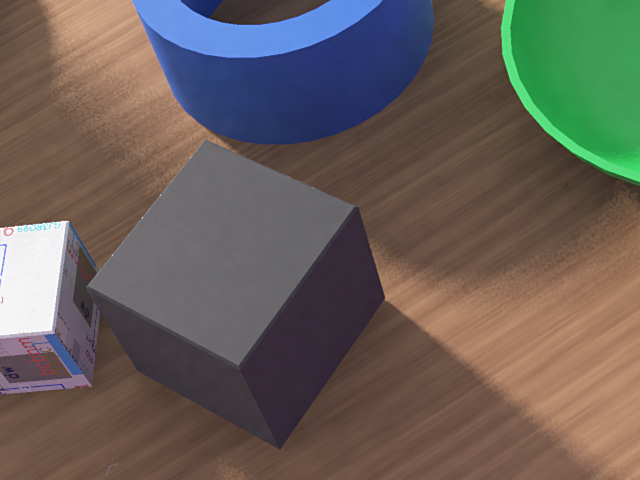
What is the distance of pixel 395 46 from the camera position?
0.48m

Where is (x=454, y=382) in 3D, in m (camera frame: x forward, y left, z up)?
(0.434, -0.042, -0.045)

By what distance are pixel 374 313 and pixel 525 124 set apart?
90 millimetres

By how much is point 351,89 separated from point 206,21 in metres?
0.06

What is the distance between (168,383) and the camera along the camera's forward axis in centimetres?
44.7

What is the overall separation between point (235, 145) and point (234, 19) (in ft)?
0.20

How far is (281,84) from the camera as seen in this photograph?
47.2 centimetres

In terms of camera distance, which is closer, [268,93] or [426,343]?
[426,343]

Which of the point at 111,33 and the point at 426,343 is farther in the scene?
the point at 111,33

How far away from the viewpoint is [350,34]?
46.3cm

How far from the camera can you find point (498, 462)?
417mm

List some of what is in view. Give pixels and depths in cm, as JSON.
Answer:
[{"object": "box", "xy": [241, 290], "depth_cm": 40.3}]

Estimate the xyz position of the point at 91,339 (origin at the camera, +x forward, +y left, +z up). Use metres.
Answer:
(0.462, 0.076, -0.033)

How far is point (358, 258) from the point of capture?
0.43m

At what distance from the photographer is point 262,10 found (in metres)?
0.54

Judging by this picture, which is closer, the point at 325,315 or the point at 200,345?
the point at 200,345

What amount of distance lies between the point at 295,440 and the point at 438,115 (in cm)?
13.2

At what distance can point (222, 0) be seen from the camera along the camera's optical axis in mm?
545
